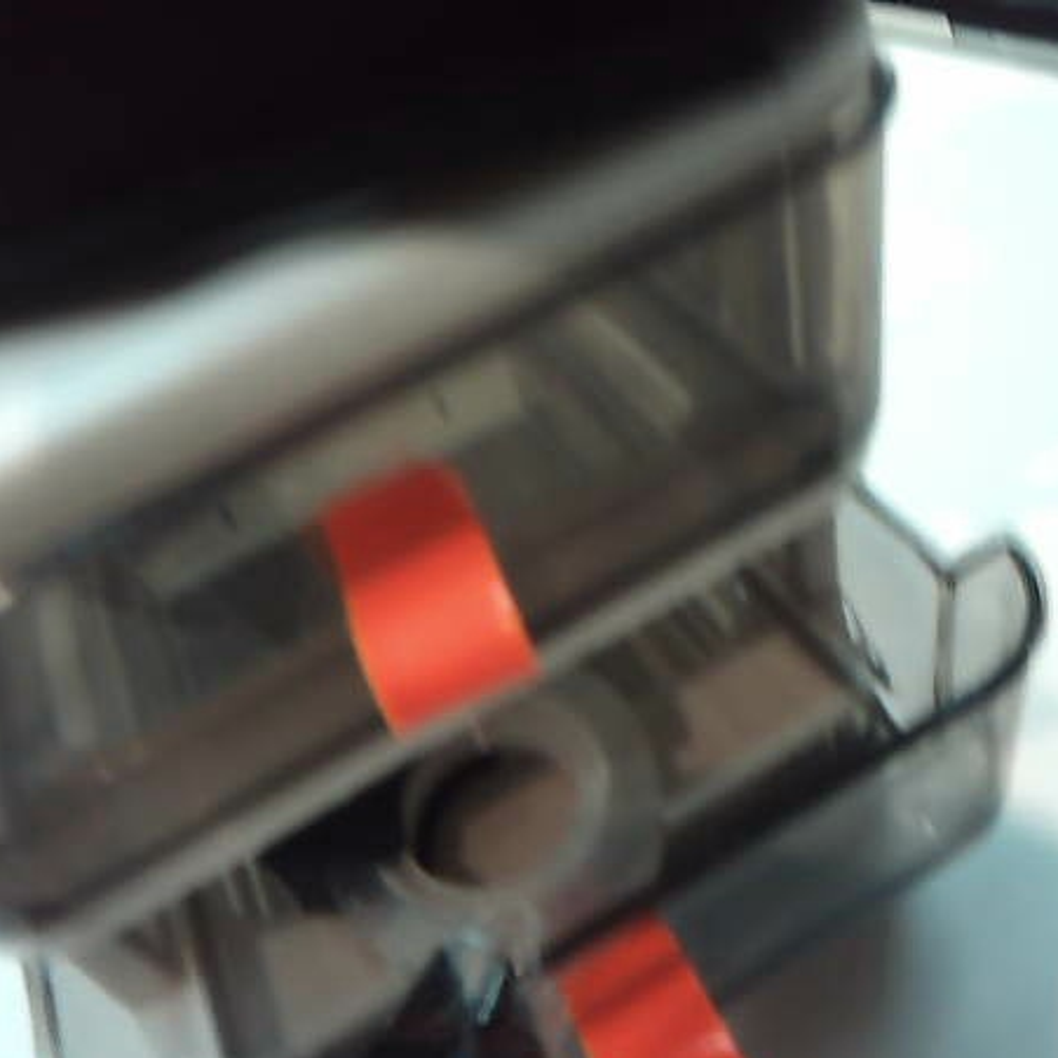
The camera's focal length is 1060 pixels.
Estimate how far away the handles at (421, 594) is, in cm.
11.0
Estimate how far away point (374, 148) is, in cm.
9.4
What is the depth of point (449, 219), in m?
0.093
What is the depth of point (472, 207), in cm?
9.3
